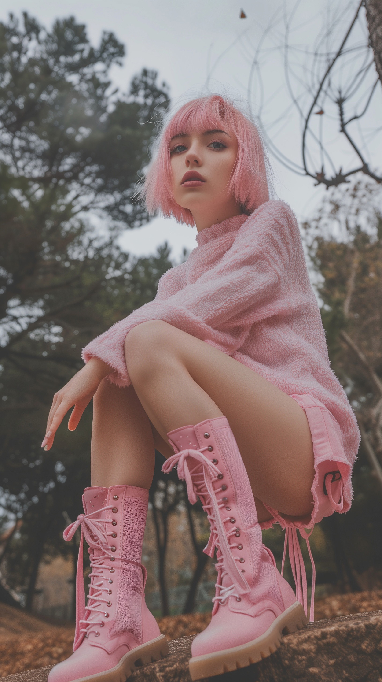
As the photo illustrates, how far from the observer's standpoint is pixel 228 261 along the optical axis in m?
1.24

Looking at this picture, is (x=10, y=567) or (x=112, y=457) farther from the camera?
(x=10, y=567)

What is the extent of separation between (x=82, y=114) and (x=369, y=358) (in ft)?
22.6

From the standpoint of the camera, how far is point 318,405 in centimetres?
112

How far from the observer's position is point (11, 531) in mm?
11656

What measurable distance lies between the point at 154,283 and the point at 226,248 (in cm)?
710

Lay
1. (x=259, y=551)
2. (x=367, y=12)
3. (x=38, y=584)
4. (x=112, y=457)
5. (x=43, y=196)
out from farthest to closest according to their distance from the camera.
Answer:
(x=38, y=584) → (x=43, y=196) → (x=367, y=12) → (x=112, y=457) → (x=259, y=551)

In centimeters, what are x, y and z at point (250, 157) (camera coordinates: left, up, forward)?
(-18, 54, 146)

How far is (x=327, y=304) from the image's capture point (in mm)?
8672

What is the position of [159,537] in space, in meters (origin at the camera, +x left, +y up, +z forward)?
(0.74, -4.60, 11.59)

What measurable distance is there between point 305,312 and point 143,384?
568 mm

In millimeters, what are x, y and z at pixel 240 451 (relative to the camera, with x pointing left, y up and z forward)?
(-111, -249, 1112)

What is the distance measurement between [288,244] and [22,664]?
4.54 meters

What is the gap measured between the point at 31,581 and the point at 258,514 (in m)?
11.0

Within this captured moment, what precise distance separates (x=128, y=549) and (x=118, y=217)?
8.61 meters

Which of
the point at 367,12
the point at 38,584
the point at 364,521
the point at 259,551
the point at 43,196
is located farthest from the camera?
the point at 38,584

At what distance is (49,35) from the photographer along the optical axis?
8133 millimetres

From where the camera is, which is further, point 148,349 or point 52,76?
point 52,76

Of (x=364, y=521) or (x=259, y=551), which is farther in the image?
(x=364, y=521)

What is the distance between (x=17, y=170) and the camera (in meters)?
7.90

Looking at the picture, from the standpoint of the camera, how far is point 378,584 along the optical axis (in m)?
10.5

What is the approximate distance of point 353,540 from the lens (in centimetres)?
1086

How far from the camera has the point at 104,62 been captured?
342 inches
